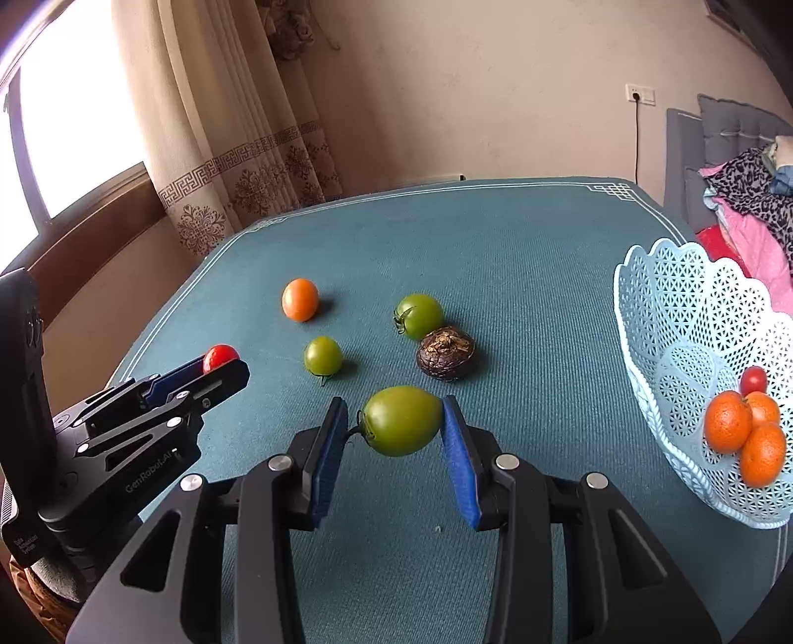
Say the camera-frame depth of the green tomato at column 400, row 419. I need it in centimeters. 10.4 centimetres
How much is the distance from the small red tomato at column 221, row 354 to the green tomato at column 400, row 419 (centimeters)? 12.2 centimetres
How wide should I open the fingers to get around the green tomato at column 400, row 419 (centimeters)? 2.8 centimetres
